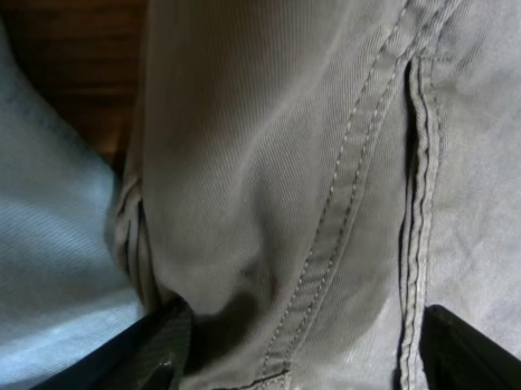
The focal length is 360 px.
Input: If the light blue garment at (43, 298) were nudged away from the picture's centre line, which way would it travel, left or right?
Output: left
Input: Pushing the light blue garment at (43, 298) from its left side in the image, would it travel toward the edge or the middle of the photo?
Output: the middle
